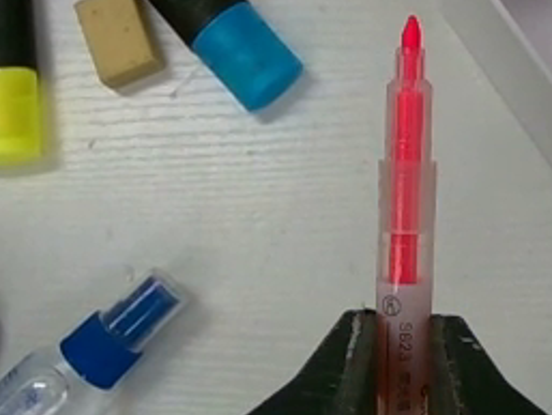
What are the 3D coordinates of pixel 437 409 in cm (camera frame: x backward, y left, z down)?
(-11.4, -2.2, 2.8)

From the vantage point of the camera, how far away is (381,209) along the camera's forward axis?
14.4 cm

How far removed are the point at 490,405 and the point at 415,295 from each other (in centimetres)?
4.6

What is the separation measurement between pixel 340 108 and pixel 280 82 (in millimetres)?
24

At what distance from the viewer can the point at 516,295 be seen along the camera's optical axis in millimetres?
285

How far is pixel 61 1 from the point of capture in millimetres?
336

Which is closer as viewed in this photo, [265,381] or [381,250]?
[381,250]

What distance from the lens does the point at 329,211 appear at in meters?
0.303

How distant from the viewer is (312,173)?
0.306m

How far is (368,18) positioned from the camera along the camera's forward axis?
0.311m

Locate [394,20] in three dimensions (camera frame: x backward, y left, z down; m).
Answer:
(-0.309, -0.044, -0.069)

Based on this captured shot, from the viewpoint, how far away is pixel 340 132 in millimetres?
307

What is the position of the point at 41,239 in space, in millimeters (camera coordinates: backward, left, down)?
(-324, 84, 12)

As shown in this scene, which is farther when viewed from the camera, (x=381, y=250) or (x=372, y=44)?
(x=372, y=44)

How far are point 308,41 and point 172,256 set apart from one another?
0.092 meters

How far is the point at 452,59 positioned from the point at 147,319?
14.0cm

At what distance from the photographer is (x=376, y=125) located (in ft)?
0.998

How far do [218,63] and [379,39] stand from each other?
5.9 cm

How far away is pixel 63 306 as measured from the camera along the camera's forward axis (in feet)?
1.043

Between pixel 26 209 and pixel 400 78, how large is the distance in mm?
218

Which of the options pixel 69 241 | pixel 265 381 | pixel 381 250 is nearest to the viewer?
pixel 381 250

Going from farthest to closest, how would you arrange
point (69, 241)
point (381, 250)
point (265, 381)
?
point (69, 241), point (265, 381), point (381, 250)

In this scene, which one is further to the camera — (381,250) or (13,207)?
(13,207)
